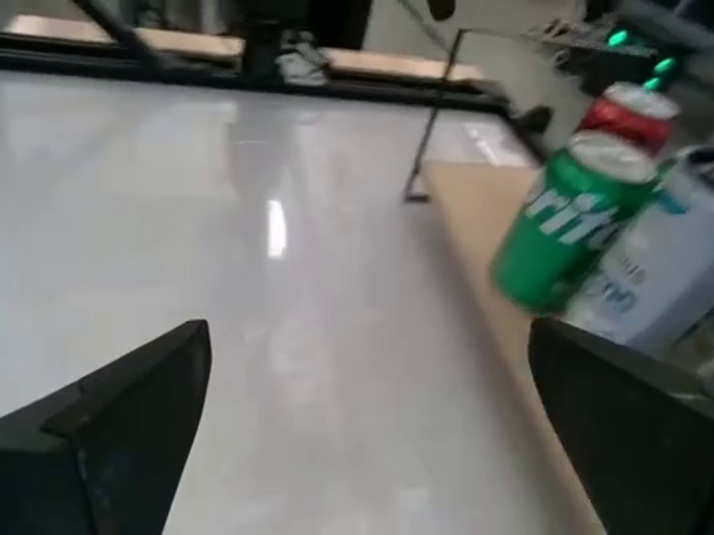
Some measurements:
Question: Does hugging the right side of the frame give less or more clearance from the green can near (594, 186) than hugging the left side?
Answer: Less.

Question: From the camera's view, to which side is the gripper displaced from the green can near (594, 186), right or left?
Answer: Left.

